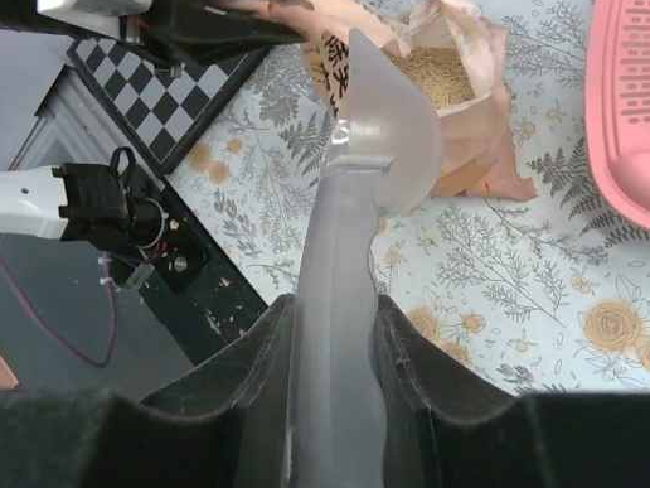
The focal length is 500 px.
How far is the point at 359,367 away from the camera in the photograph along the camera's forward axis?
0.122 metres

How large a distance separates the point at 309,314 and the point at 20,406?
0.096 meters

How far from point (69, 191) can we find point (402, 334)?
0.512m

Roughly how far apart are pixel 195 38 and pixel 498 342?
1.179 ft

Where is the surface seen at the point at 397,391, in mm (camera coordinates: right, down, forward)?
(12, 24, 82)

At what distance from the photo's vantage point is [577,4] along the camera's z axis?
46.3cm

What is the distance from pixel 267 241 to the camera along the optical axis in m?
0.582

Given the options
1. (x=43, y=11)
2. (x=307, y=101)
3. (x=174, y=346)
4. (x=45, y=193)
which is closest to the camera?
(x=43, y=11)

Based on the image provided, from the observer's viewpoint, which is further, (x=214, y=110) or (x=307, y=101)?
(x=214, y=110)

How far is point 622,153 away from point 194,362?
0.501m

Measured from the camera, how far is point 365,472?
0.110m

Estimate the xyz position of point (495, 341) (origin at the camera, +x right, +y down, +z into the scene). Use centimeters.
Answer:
(16.0, 9.1, 45.7)

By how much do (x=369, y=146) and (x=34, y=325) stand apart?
2.464 feet

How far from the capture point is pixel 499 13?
49.6 cm

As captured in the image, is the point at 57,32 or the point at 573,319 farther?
the point at 573,319

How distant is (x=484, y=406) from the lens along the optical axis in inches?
2.77

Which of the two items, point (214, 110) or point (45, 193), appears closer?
point (45, 193)

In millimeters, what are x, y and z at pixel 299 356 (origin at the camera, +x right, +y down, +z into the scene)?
(-6, 28, 124)

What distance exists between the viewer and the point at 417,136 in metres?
0.176

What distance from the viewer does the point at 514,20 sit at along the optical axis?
488mm

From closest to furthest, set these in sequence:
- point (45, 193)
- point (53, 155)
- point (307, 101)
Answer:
1. point (45, 193)
2. point (307, 101)
3. point (53, 155)

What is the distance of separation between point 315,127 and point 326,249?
1.494ft

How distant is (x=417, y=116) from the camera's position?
17.7cm
